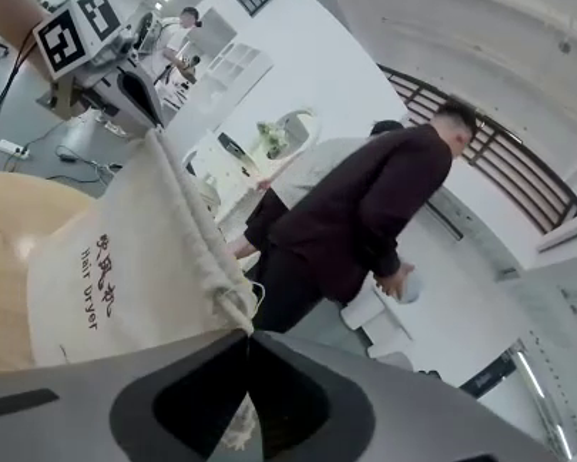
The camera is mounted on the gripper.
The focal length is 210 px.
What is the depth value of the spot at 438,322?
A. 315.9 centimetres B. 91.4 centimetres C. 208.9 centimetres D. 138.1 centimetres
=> A
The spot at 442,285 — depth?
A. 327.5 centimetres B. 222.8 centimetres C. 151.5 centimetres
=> A
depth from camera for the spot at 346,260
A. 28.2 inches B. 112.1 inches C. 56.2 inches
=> A
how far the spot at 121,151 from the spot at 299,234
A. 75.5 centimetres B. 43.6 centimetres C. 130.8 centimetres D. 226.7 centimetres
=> D
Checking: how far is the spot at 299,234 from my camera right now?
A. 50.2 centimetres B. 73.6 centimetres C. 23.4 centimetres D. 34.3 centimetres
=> B
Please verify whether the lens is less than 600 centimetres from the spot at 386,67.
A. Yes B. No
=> A
